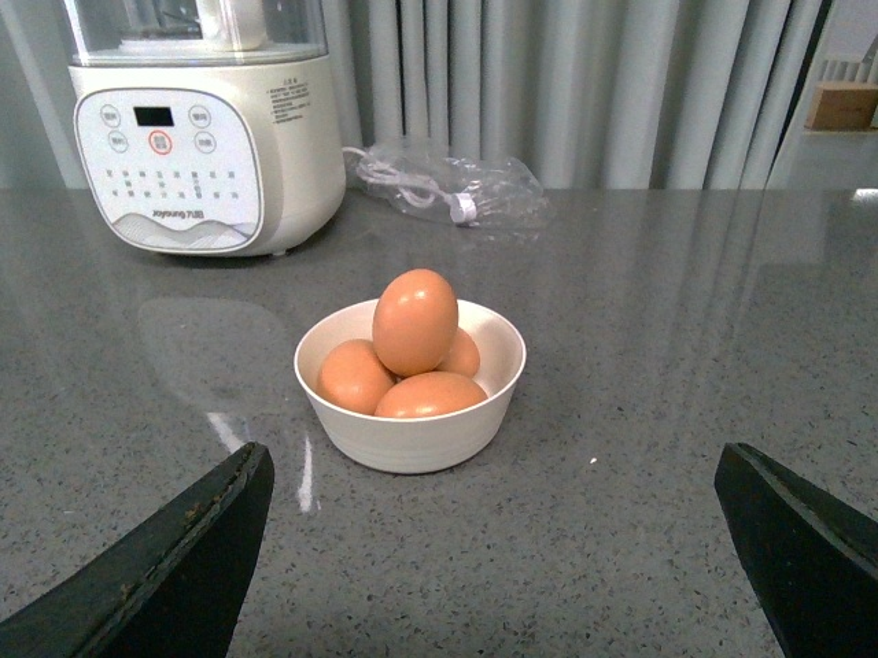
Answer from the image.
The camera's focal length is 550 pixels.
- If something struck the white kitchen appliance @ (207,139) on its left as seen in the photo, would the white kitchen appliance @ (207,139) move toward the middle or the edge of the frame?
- the middle
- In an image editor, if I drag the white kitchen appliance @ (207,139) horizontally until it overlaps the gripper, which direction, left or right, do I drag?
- right
